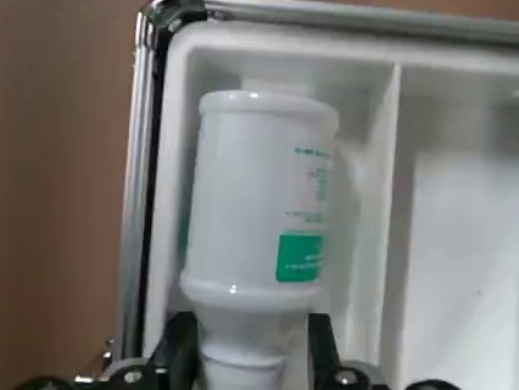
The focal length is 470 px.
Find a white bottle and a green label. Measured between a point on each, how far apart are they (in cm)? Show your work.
White bottle: at (249, 283), depth ≈ 13.3 cm
Green label: at (297, 249), depth ≈ 13.7 cm
Offset across the image ≈ 1.7 cm
Depth offset = 13.7 - 13.3 = 0.4 cm
Distance = √(offset across the image² + depth offset²) = √(1.7² + 0.4²) = 1.7 cm
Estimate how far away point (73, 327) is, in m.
0.254
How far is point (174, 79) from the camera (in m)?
0.142
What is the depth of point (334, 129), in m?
0.150
